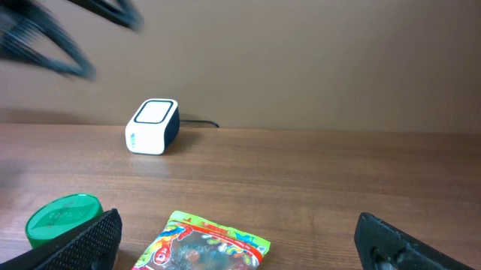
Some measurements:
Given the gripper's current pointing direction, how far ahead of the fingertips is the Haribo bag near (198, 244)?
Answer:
11.8 centimeters
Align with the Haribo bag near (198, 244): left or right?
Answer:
Left
